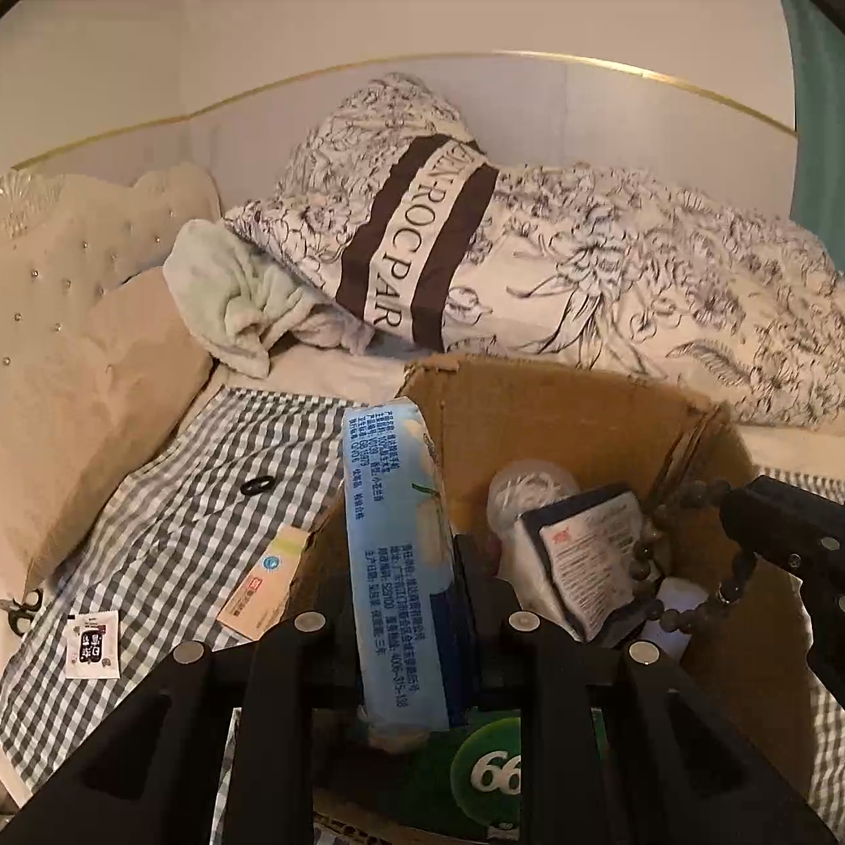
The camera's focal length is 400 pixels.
Is the breadth of the long light-blue tissue pack at pixel (409, 600) smaller than 0.37 inches?
no
Which is closer to the camera if you compare the beige pillow at pixel (95, 397) and the long light-blue tissue pack at pixel (409, 600)?
long light-blue tissue pack
